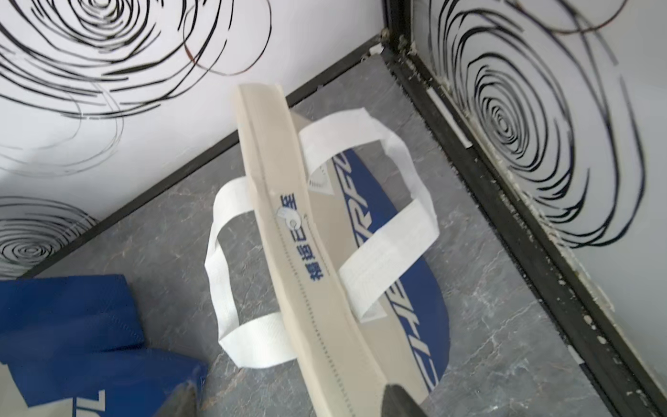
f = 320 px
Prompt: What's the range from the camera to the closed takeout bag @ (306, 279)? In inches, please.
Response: Maybe 6.4 in.

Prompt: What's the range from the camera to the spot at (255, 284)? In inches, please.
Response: Maybe 17.3 in.

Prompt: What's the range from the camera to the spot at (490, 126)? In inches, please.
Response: Maybe 16.9 in.

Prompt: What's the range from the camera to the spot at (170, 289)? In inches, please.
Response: Maybe 18.5 in.

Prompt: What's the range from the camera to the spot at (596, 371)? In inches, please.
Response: Maybe 13.9 in.

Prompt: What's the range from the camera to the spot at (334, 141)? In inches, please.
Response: Maybe 7.9 in.

